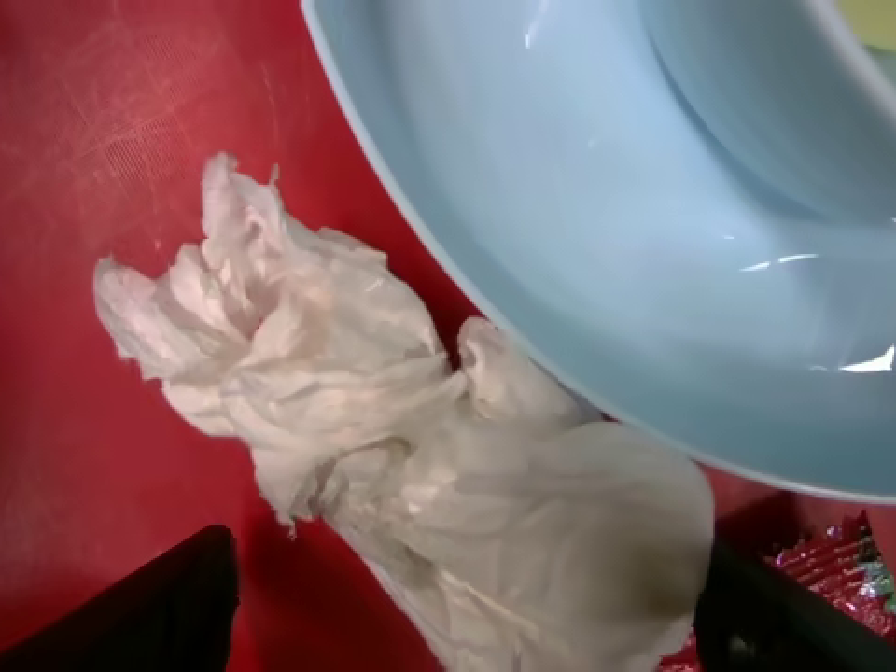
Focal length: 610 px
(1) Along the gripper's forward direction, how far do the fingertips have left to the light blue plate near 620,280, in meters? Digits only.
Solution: 0.022
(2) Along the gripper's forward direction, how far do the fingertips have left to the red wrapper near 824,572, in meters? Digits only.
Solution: 0.010
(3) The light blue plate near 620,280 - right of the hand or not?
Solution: Yes.
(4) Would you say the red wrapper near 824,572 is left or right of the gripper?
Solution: right
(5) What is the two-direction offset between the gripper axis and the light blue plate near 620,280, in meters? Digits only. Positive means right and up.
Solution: (0.026, 0.038)
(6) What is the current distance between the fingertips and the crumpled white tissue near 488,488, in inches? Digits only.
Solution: 0.6
